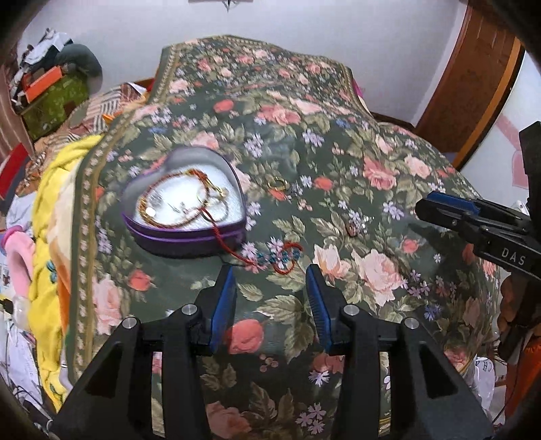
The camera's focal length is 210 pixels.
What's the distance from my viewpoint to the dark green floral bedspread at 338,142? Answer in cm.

About 25.5 centimeters

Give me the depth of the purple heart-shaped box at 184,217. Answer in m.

About 0.145 meters

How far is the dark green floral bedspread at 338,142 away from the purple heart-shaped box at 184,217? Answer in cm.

About 21.4 centimeters

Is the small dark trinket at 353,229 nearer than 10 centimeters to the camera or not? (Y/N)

N

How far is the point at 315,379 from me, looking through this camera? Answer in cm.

About 10.9 centimeters

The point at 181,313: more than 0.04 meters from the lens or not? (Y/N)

Y

